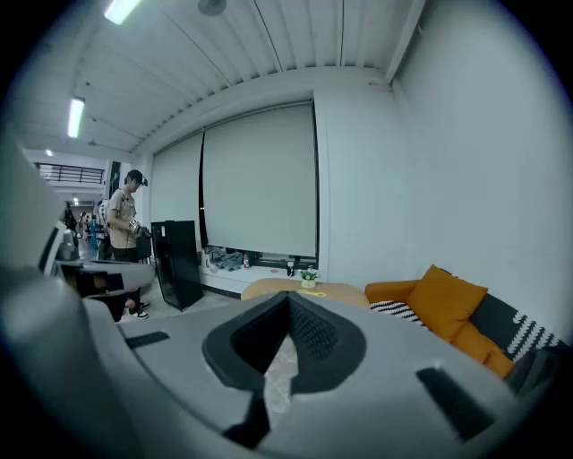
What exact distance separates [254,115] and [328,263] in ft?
6.954

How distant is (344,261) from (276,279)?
0.702m

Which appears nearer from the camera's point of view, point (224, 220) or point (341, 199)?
point (341, 199)

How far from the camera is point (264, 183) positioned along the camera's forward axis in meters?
1.586

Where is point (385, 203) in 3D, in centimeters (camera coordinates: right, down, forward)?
(92.8, -22.8, 112.4)

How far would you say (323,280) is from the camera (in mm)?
1334

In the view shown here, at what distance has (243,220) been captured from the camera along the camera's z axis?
1711 millimetres

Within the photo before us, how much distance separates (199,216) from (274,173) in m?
1.371

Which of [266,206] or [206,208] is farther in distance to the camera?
[206,208]

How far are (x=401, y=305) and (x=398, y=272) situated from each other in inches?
17.74

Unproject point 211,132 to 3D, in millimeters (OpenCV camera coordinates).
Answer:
(-1238, -1526, 1743)

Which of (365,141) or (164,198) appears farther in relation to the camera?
(164,198)

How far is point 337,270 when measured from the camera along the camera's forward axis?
129.3cm

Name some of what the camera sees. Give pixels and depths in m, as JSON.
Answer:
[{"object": "table", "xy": [269, 289], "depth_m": 1.101}]

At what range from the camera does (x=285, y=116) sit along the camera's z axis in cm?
144.2

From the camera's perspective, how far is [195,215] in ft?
6.290

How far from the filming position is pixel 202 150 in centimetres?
181.8

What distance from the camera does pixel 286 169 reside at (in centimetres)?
150.0
